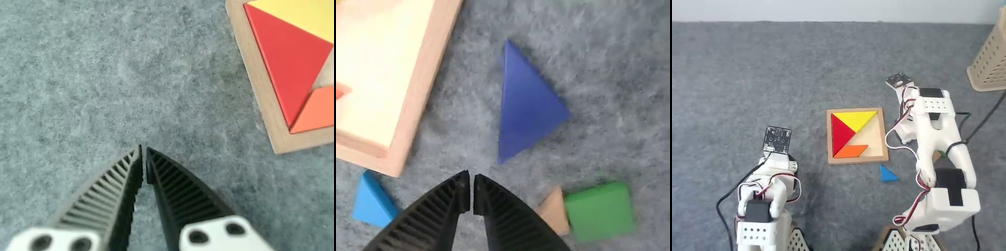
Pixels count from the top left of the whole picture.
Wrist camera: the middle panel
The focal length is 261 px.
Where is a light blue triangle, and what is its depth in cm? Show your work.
Pixel: (372, 202)
Edges: (352, 215), (383, 192)
Apparent span = sqrt((383 - 352)**2 + (215 - 192)**2) = 39 px
Actual span ~ 2.5 cm
Distance = focal length * actual span / apparent span = 261 * 2.5 / 39 = 16.7 cm
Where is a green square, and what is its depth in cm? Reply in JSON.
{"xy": [600, 210], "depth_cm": 15.7}
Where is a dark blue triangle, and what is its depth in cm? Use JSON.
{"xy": [527, 110], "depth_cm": 13.2}
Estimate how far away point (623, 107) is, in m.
0.136
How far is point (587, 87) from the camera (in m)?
0.132
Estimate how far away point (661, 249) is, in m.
0.180
